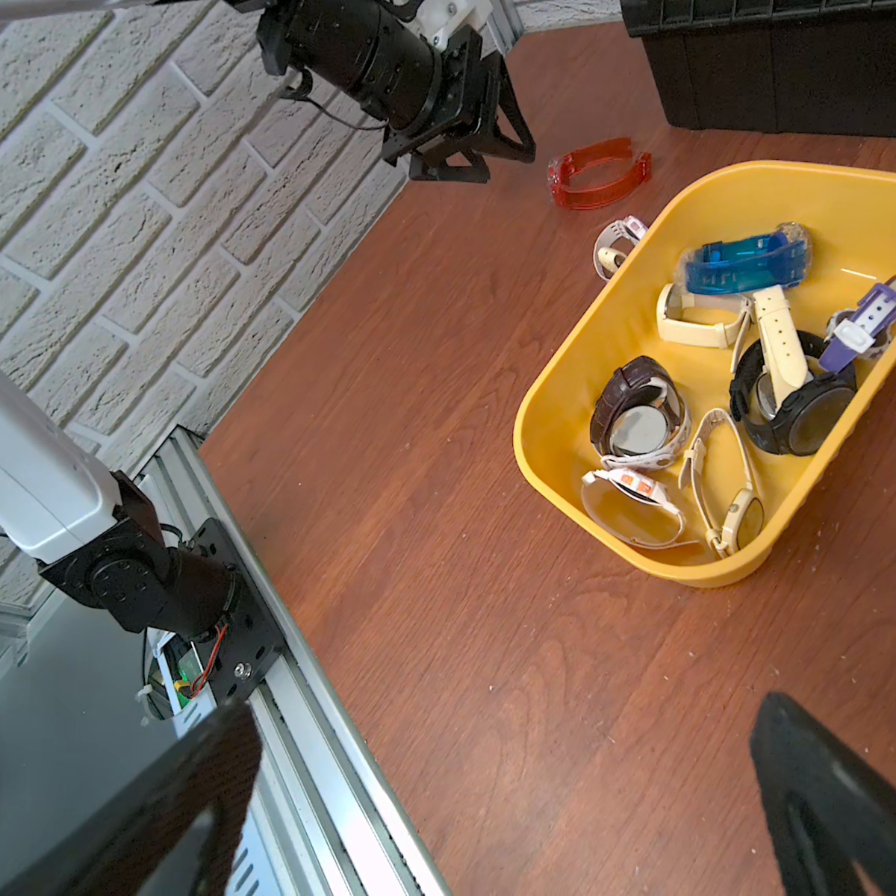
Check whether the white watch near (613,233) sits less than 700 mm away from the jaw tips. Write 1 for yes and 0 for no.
1
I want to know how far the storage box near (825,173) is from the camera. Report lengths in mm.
Approx. 296 mm.
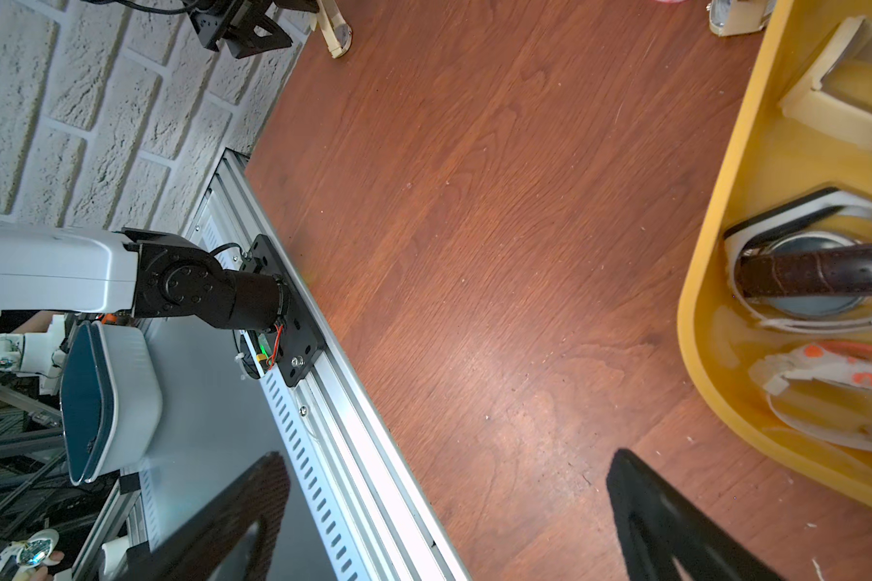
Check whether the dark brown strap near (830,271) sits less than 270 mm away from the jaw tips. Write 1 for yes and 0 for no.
1
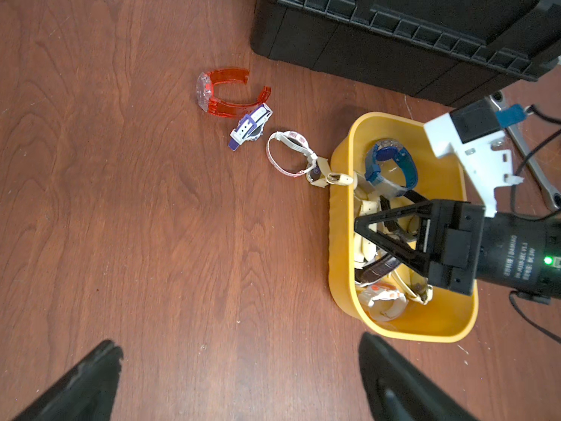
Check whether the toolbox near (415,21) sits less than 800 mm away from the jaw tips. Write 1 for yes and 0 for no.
1
